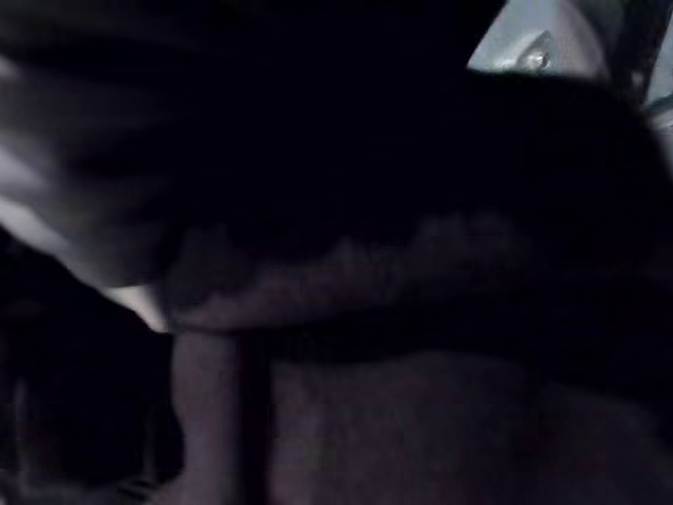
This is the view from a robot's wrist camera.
Tell me how far into the scene the surface at (56, 227) sits, measured from the camera. (Unit: cm) Roughly is fine. Just the number. 6
I'd like the distance from the camera to the surface at (83, 143). (Unit: cm) Roughly is fine. Just the number. 6
If I'm looking through this camera, how far away is the surface at (128, 187)? (Unit: cm) Roughly is fine. Just the number. 6
What's the length of the vector from the surface at (639, 485) to the surface at (56, 227)? (Unit: cm) Roughly is fine. Just the number. 12
Judge whether the surface at (134, 188) lies more than 3.9 centimetres away from the camera. Write 1 for yes and 0 for no. 1
